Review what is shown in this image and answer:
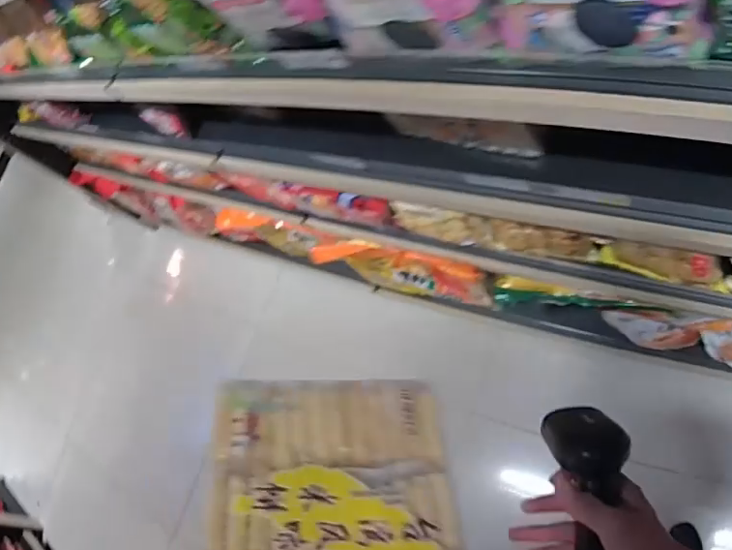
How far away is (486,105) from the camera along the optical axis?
2.245 feet

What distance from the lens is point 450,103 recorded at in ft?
2.38

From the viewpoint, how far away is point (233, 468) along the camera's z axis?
0.46 metres

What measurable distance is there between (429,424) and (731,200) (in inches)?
17.11

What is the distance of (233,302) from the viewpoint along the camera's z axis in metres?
2.16

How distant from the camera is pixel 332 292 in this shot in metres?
1.82

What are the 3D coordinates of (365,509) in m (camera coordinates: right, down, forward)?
(0.001, 0.189, 0.454)

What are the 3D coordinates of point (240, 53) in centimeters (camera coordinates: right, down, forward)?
(-15.0, -26.2, 66.4)

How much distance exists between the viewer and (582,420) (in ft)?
1.55

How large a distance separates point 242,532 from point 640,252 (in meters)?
0.74

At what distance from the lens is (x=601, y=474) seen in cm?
42.6

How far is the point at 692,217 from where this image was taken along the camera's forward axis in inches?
25.78

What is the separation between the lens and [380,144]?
89.9cm

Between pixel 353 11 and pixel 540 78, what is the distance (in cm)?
17.9

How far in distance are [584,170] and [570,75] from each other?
0.915 feet

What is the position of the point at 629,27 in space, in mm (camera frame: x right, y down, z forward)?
(199, -175, 382)
